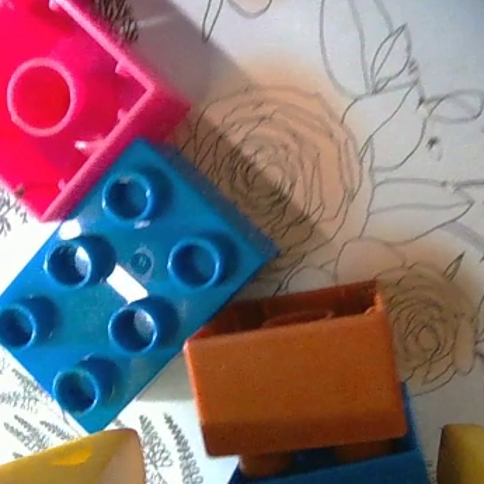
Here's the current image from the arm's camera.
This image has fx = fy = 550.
Q: Looking at this frame, should the TCP go left to align with the blue brick near x=155, y=251? Reply YES or NO.
A: YES
Q: I need the distance from the fingertips to the orange-brown four-stud brick near x=291, y=371. [cm] Just the number.
A: 2.0
Q: would 4 centimetres of forward travel leave the gripper short of the blue brick near x=155, y=251
Reply YES or NO.
A: NO
